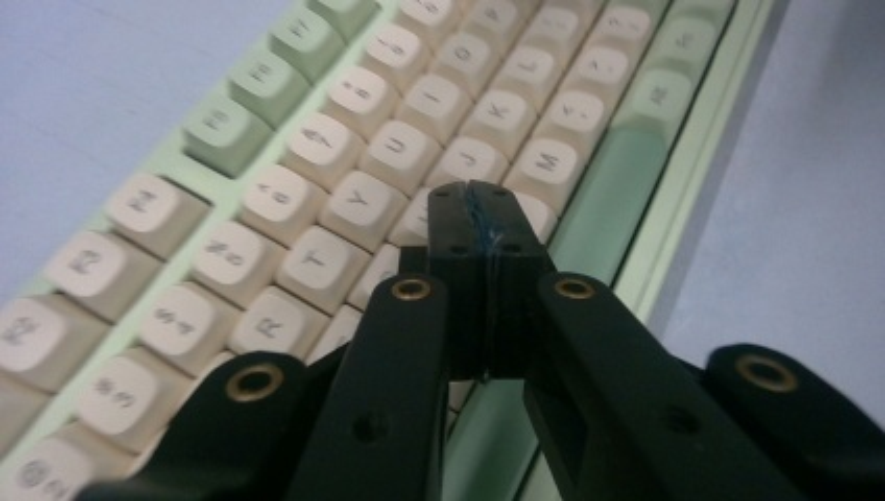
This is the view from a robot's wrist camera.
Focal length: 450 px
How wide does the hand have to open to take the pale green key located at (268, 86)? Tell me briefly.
Close to 1.8 cm.
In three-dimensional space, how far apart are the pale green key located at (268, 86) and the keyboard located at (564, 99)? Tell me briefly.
Around 8.4 cm, point to point.
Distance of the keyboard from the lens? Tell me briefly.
Around 12.8 cm.
